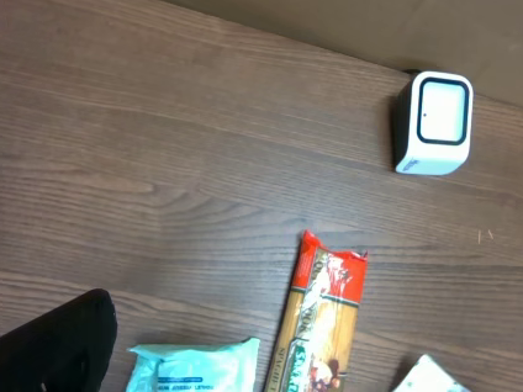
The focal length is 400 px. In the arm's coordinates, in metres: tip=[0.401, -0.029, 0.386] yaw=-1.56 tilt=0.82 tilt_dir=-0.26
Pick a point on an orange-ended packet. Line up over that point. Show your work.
Orange-ended packet: pixel (308, 369)
Going straight down, the gripper lands at: (222, 305)
Error right in the image: about 0.093 m
Error up in the image: about -0.065 m
Image right, in the arm's axes = (cos(yaw), sin(yaw)) = (cos(-1.56), sin(-1.56)) = (0.011, -1.000)
Image up, in the arm's axes = (-sin(yaw), cos(yaw)) = (1.000, 0.011)
Move = error right * image right + error up * image up = 0.093 * (0.011, -1.000) + (-0.065) * (1.000, 0.011) = (-0.064, -0.094) m
Goal = tip + move = (0.401, -0.029) + (-0.064, -0.094) = (0.337, -0.123) m
Distance to move = sqrt((-0.064)^2 + (-0.094)^2) = 0.114 m
Already lined up (within 0.02 m)? 0.114 >= 0.02, so no
